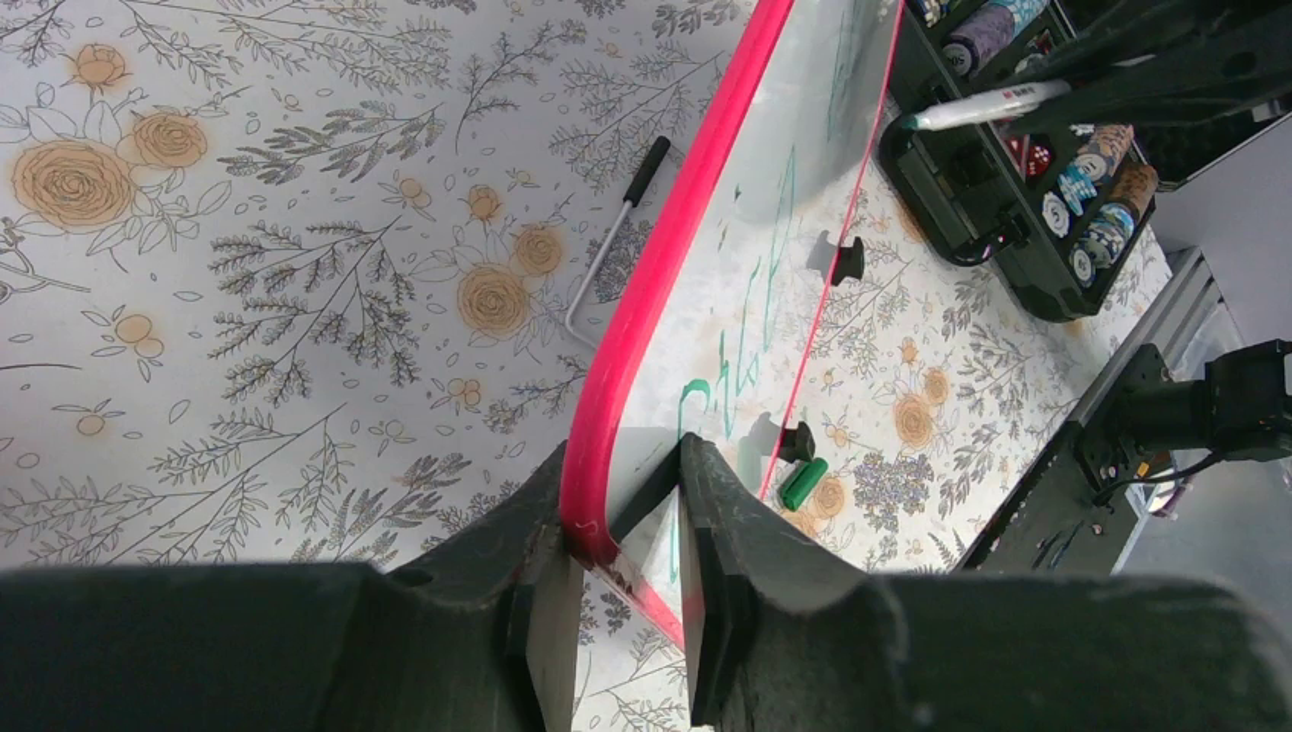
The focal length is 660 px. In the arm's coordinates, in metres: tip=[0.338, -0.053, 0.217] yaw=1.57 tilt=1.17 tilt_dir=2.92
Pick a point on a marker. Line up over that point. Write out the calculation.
Marker: at (1007, 102)
Where the gripper would land: (456, 497)
Offset right in the picture ≈ 0.155 m
Offset up in the picture ≈ 0.144 m
Picture right, in the arm's axes = (cos(yaw), sin(yaw)) = (cos(1.57), sin(1.57)) = (0.001, 1.000)
Picture up, in the arm's axes = (-sin(yaw), cos(yaw)) = (-1.000, 0.001)
Move = offset right × picture right + offset up × picture up = 0.155 × (0.001, 1.000) + 0.144 × (-1.000, 0.001) = (-0.144, 0.155) m
Goal = tip + move = (0.338, -0.053) + (-0.144, 0.155) = (0.194, 0.102) m
Distance to move = √((-0.144)² + 0.155²) = 0.212 m
Lined up before the move (within 0.02 m)? 0.212 ≥ 0.02, so no
